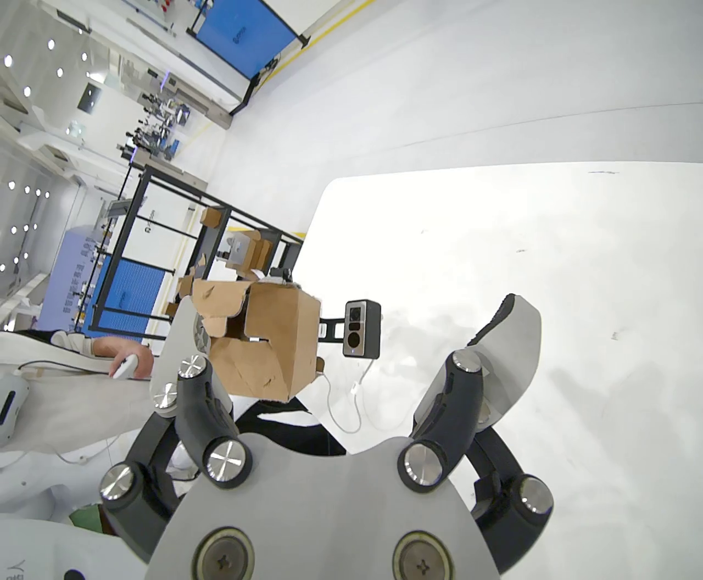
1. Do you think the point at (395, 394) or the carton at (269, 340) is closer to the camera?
the carton at (269, 340)
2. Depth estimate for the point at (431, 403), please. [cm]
7.8 cm
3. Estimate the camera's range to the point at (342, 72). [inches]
96.7 in
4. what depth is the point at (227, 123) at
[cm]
451.0 cm
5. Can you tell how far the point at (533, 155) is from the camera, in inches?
42.1 in
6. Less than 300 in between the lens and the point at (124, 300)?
yep
